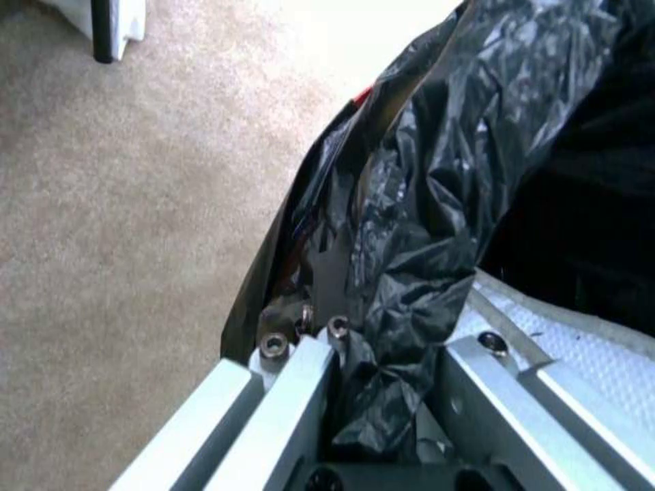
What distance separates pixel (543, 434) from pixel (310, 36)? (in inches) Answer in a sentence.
That's roughly 35.8 inches.
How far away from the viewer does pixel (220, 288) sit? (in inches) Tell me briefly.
Roughly 18.1 inches.
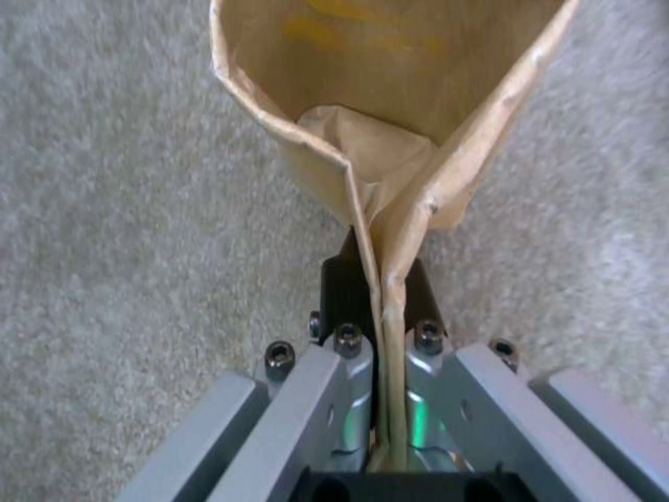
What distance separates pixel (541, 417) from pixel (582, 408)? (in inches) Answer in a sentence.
That's roughly 0.4 inches.
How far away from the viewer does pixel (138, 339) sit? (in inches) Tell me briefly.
Roughly 6.9 inches.
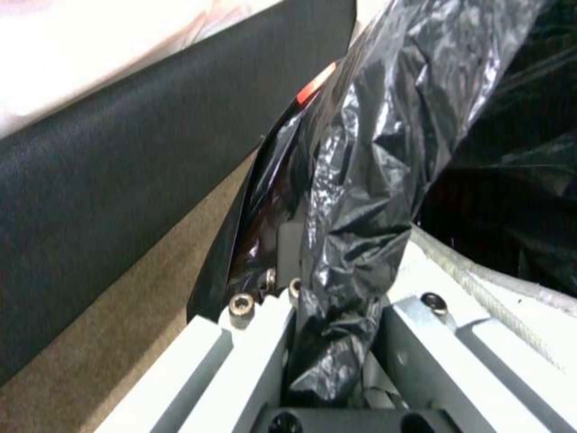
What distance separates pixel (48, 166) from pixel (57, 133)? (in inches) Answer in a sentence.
That's roughly 0.8 inches.
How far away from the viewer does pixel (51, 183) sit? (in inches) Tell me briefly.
Roughly 8.8 inches.
